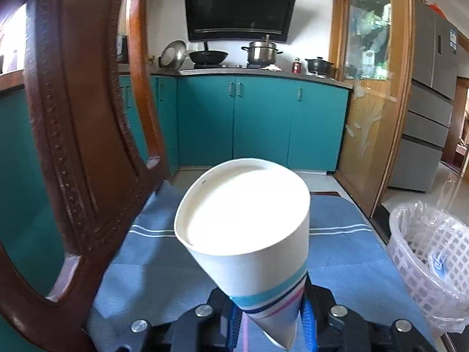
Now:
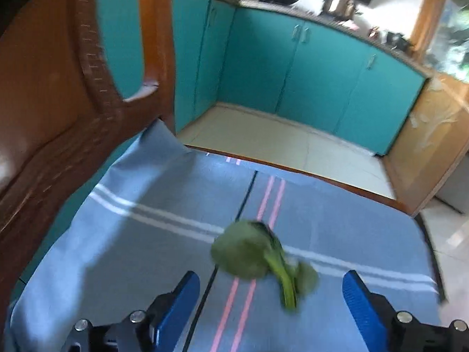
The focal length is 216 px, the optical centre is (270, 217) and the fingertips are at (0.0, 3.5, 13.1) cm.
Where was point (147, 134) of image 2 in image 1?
[160, 190]
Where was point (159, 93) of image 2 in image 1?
[161, 163]
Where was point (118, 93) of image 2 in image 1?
[144, 164]
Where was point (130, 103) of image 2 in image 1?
[150, 169]
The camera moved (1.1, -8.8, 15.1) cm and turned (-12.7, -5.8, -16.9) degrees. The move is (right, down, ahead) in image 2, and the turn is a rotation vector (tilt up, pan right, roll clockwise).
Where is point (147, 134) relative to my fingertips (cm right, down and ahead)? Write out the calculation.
Match in image 1: (160, 190)
Lens distortion: too large to triangulate
Estimated depth: about 21.8 cm
Right of the camera: about -14.9 cm
Down from the camera: about -10.1 cm
Offset = (right, down, depth) - fingertips = (-14.9, -10.1, 21.8) - (0.0, 3.5, 13.1) = (-14.9, -13.6, 8.7) cm
Between the fingers? no
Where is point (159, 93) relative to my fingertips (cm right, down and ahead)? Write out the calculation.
Match in image 1: (161, 163)
Lens distortion: too large to triangulate
Estimated depth: about 20.9 cm
Right of the camera: about -13.8 cm
Down from the camera: about -15.4 cm
Offset = (right, down, depth) - fingertips = (-13.8, -15.4, 20.9) - (0.0, 3.5, 13.1) = (-13.8, -18.9, 7.8) cm
Between the fingers? no
